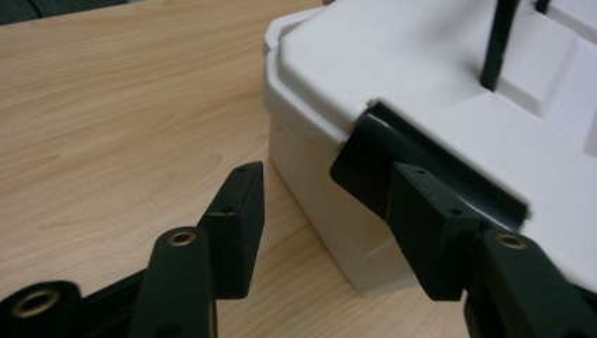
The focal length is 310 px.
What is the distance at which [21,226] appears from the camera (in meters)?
0.223

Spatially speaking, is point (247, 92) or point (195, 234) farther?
point (247, 92)

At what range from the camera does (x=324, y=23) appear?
0.145 meters

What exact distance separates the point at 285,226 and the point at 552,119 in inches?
7.38

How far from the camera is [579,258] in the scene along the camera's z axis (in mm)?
106

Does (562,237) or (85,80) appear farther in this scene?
(85,80)

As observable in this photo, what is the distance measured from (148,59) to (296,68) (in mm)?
258

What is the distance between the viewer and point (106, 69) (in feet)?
1.001

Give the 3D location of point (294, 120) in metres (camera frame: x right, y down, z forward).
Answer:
(-0.002, -0.022, 0.137)

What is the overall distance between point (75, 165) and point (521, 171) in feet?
0.996

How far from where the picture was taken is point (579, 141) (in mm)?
138

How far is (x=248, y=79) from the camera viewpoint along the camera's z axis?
0.331 meters

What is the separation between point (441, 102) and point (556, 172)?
5.4cm

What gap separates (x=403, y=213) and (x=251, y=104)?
0.250 m

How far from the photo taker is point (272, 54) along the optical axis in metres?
0.142

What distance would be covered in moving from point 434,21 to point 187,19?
30.6 centimetres

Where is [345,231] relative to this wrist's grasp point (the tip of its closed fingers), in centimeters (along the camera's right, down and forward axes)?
(2.2, 3.4, 9.0)

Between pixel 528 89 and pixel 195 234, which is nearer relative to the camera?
pixel 195 234

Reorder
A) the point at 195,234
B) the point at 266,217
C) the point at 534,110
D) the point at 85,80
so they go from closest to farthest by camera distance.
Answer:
the point at 195,234 < the point at 534,110 < the point at 266,217 < the point at 85,80

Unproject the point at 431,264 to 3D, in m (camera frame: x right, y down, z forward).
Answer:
(0.033, 0.024, 0.076)

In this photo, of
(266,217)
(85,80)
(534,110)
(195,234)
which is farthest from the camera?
(85,80)

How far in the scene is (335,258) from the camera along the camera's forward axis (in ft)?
0.791

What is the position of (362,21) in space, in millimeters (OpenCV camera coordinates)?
(31, -73, 150)

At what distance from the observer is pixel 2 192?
0.232m

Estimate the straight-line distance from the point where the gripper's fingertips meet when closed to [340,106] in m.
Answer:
0.035

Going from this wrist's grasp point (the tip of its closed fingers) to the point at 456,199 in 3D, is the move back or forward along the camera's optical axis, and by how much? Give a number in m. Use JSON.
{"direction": "back", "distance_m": 0.036}

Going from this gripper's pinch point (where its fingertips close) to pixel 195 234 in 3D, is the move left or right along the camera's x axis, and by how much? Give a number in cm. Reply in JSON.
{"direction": "left", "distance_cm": 3.3}
